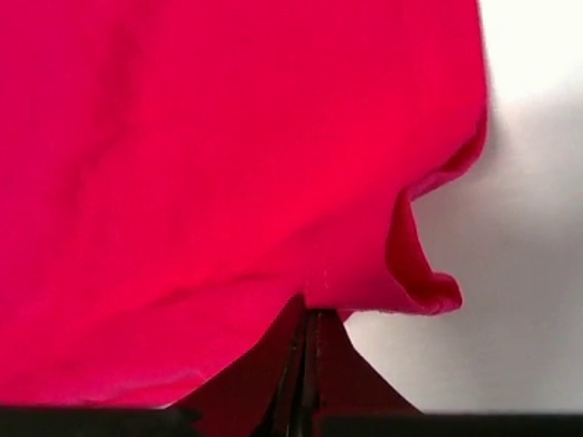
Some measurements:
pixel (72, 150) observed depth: 9.2 inches.
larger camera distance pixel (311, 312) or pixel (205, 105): Pixel (205, 105).
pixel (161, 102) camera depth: 8.4 inches.
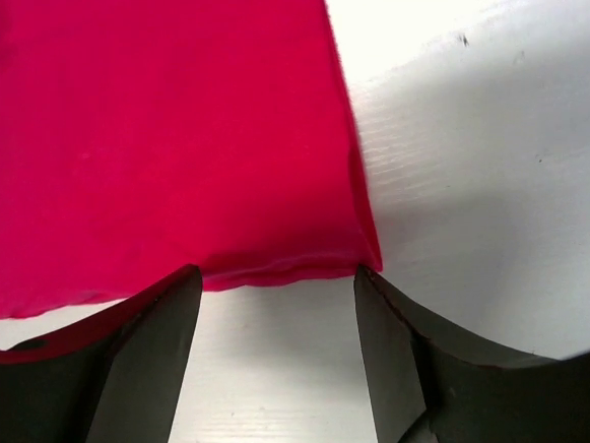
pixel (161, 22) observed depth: 5.4 inches.
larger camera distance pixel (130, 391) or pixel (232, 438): Pixel (232, 438).
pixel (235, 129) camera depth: 5.7 inches.
